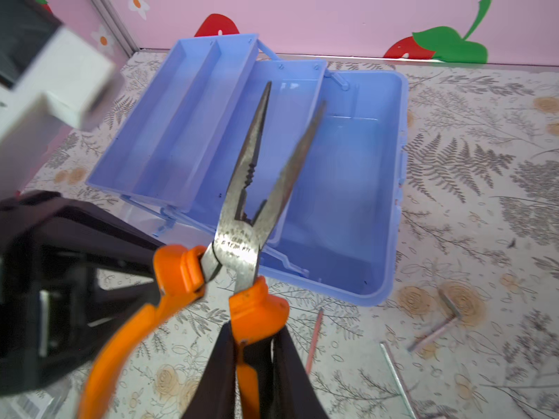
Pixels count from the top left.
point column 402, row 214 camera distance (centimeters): 30.3
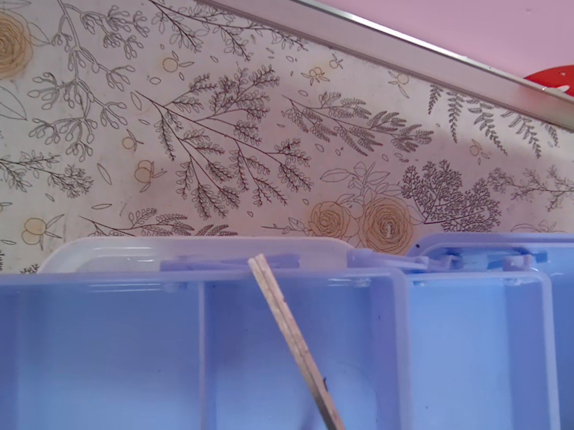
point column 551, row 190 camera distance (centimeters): 26.4
